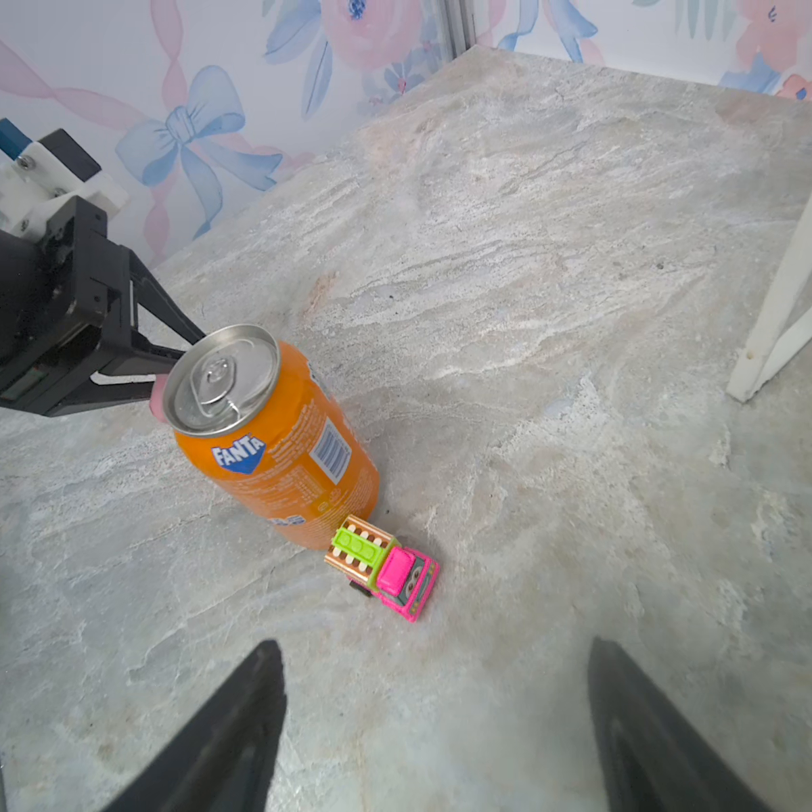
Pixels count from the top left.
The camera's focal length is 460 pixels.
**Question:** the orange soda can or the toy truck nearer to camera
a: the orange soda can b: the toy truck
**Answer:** a: the orange soda can

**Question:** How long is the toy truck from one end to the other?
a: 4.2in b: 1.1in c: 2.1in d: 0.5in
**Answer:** c: 2.1in

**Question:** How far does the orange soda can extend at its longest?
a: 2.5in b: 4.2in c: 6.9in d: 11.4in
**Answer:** b: 4.2in

